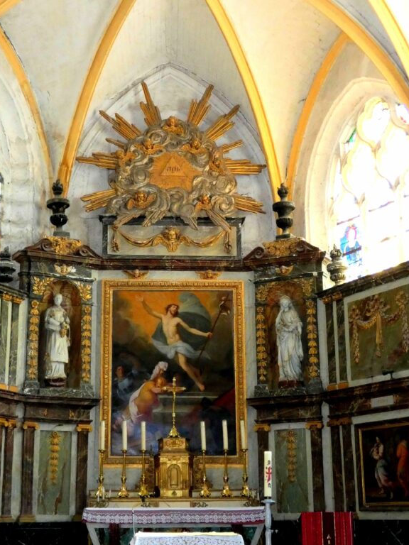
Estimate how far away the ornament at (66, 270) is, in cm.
1375.0
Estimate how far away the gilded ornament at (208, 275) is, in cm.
1395.5
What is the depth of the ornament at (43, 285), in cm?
1354.2
